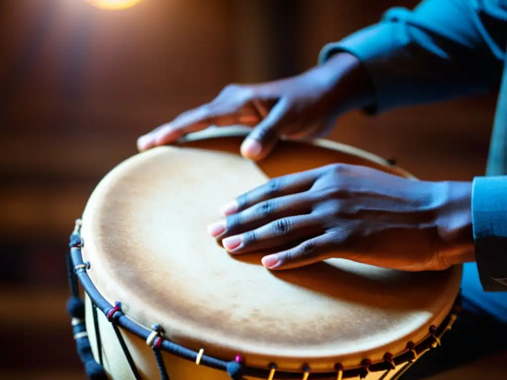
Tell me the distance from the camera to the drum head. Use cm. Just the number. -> 60.8
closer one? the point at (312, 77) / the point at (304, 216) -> point at (304, 216)
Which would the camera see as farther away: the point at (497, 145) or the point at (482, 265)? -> point at (497, 145)
